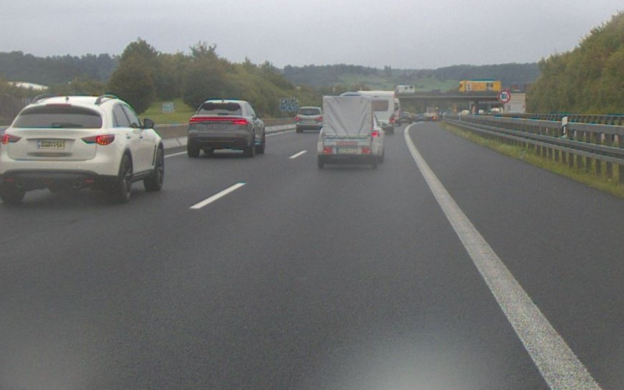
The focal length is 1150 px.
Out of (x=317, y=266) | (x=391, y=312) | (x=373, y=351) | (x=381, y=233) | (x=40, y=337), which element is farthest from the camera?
(x=381, y=233)

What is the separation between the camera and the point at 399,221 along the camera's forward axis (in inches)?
610

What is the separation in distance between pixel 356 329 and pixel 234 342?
938 millimetres

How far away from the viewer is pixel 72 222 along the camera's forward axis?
1543cm

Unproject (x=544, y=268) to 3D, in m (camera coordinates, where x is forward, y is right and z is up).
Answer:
(10.98, 2.23, -0.68)

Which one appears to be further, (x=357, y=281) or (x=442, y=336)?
(x=357, y=281)

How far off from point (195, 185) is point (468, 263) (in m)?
12.0

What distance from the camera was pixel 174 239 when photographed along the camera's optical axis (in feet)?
44.2

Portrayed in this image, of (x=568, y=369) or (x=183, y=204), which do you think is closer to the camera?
(x=568, y=369)

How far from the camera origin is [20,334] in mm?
7997

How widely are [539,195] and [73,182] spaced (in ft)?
26.6

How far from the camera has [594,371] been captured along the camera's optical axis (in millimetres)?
6662

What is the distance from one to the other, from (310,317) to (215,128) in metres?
26.3

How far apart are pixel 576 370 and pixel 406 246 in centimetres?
590

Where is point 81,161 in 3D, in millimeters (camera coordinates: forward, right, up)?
(17340, -3403, 483)

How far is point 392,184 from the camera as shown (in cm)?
2320

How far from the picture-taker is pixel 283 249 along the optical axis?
12.5 meters

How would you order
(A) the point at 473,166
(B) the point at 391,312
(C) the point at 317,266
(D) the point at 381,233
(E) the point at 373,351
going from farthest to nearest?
(A) the point at 473,166, (D) the point at 381,233, (C) the point at 317,266, (B) the point at 391,312, (E) the point at 373,351

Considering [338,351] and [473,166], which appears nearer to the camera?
[338,351]

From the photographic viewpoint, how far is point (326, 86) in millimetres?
28416

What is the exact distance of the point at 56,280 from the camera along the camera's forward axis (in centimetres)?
1048

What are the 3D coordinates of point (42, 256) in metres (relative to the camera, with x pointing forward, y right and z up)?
(12.05, -2.74, -0.59)

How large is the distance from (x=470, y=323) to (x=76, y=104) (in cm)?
1084
